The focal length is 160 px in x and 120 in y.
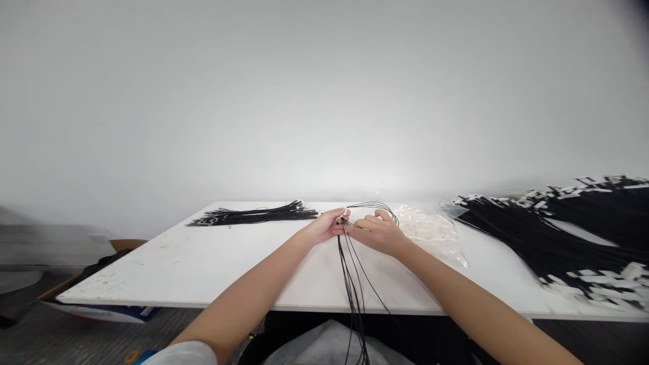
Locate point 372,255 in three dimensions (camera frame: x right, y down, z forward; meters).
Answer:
(0.095, 0.222, 0.358)

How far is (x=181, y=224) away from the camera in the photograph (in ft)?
1.63

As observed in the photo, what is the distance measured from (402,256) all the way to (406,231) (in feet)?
0.44

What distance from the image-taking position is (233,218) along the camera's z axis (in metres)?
0.51

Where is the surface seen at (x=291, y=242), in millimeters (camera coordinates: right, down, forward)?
(-78, 165, 320)

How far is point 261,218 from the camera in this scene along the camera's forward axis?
0.51 m

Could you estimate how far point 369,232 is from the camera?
0.30m

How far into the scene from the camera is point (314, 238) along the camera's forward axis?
1.102 feet

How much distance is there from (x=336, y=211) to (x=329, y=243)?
134 millimetres

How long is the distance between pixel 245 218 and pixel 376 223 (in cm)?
41.8

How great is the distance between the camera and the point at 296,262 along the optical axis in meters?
0.31

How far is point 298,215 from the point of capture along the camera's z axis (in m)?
0.52

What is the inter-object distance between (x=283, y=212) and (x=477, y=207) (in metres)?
0.62

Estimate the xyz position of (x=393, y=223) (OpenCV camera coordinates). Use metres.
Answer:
(0.124, 0.112, 0.317)

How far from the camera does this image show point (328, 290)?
0.919 ft

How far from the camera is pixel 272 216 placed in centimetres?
52.1
